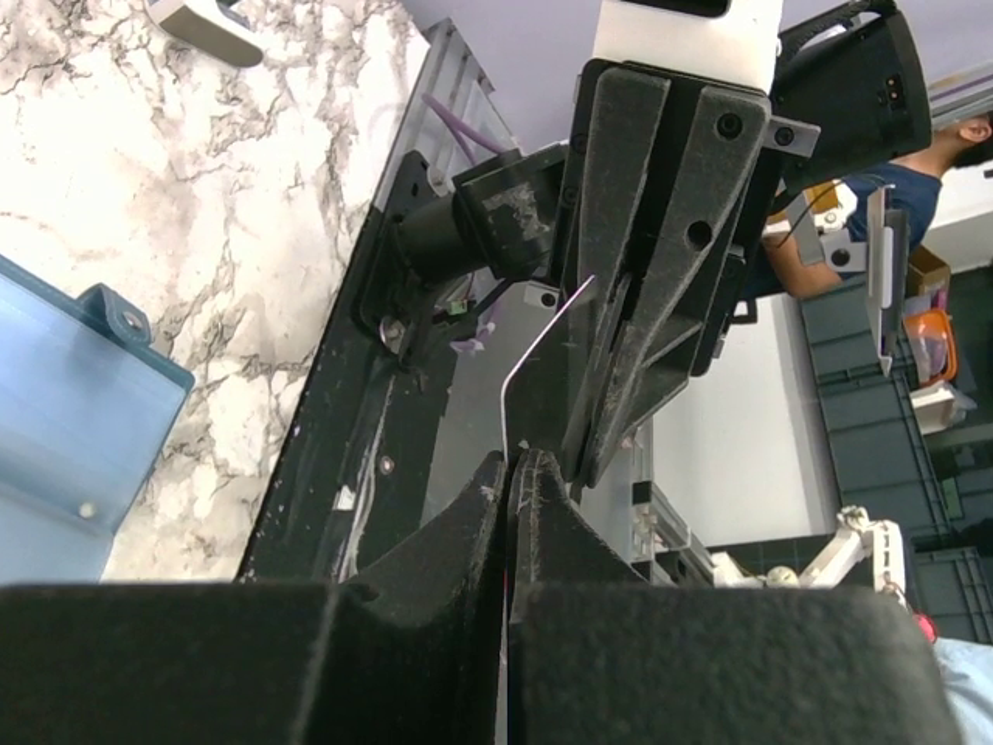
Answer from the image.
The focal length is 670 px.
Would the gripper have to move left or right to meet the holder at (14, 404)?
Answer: left
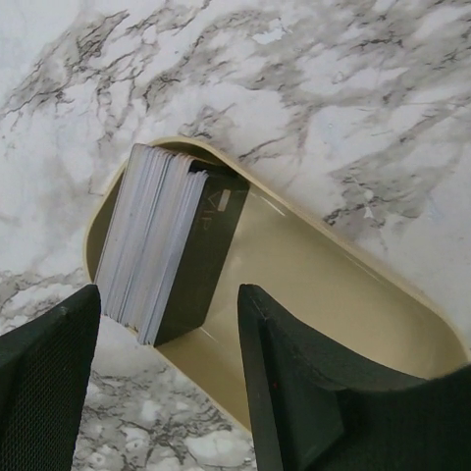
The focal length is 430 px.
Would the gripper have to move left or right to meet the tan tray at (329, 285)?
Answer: right
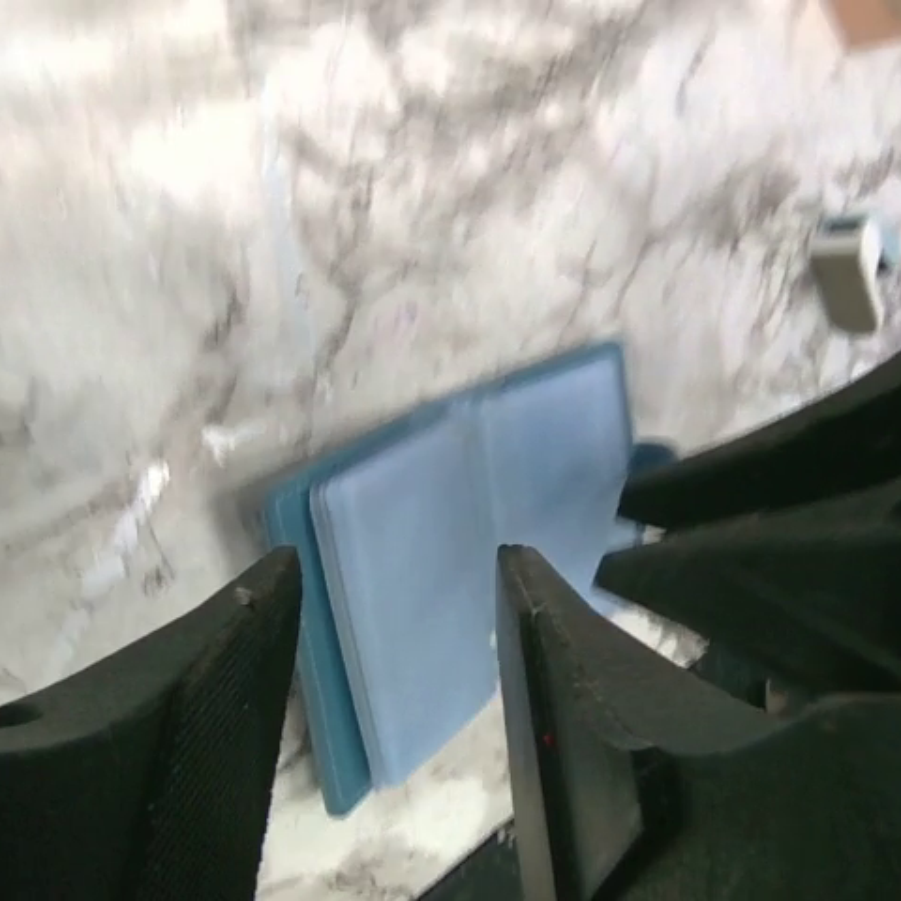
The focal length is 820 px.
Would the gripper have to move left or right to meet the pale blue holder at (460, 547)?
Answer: right
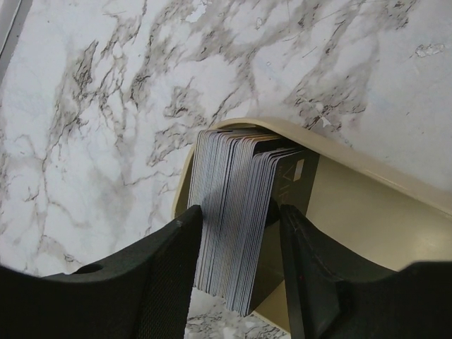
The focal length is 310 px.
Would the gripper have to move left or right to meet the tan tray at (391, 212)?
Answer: right
